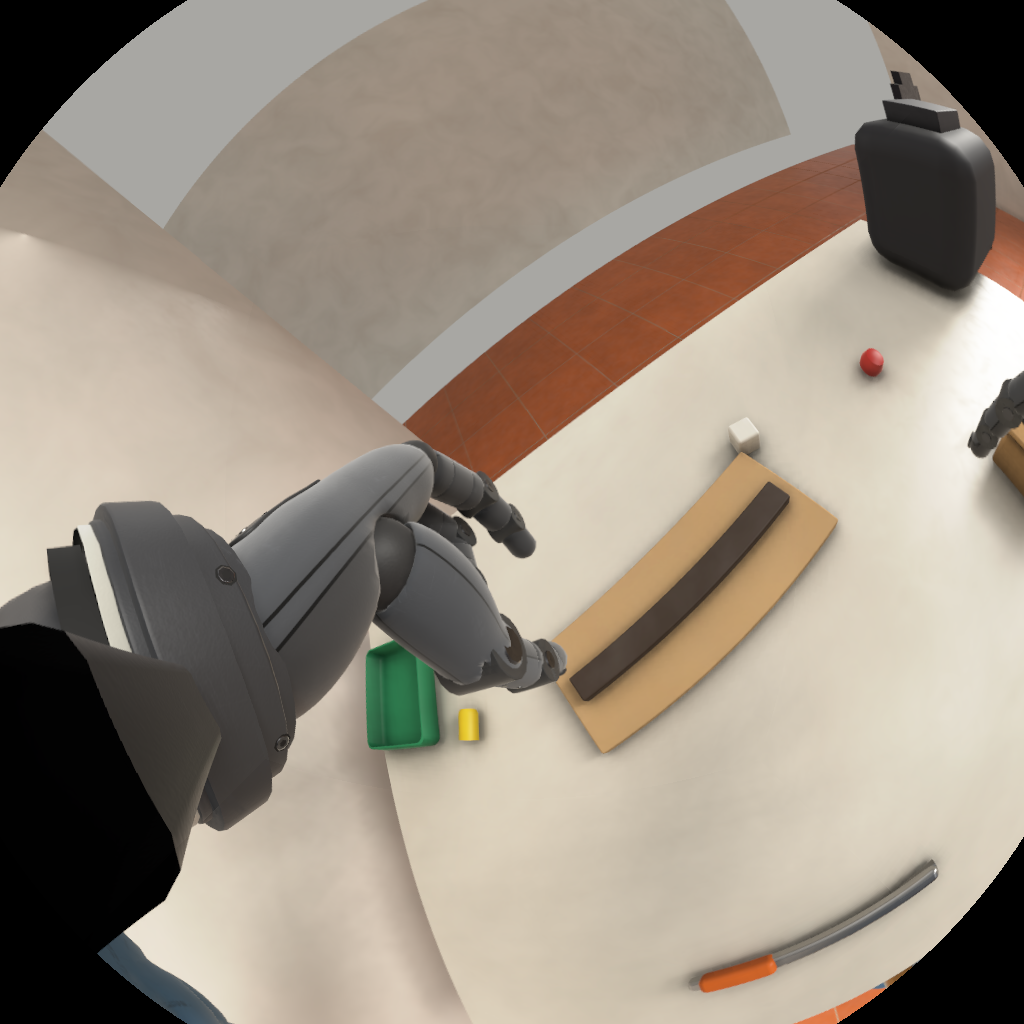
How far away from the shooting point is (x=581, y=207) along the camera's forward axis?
265.2cm

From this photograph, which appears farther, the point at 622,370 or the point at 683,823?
the point at 622,370

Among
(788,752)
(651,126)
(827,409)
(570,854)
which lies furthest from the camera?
(651,126)

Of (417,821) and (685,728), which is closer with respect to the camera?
(685,728)

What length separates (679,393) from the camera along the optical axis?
36.7 centimetres

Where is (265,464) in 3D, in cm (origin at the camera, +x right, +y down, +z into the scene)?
(-54.9, -10.6, 68.2)

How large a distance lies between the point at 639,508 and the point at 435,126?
12.000 feet

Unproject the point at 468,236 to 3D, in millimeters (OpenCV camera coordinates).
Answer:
(-396, -2507, 2655)

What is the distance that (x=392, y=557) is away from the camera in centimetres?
8.2

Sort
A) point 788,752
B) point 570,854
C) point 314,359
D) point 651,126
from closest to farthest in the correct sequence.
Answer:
point 788,752, point 570,854, point 314,359, point 651,126

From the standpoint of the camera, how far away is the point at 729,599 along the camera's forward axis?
0.24 meters

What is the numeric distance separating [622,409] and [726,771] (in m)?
0.38

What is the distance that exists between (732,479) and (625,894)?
36.0 cm

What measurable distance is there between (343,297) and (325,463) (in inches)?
109.52

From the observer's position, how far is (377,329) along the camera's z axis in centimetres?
303.2

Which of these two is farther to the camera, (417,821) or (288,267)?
(288,267)

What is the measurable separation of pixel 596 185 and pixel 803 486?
3.93m

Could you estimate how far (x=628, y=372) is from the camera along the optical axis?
1525mm

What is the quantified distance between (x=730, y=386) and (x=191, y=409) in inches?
36.98

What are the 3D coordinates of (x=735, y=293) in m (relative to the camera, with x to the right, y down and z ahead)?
(1.113, -1.088, 1.354)

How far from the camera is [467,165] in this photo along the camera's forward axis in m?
2.15

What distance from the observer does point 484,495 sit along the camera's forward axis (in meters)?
0.17

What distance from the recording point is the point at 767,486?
0.24 meters
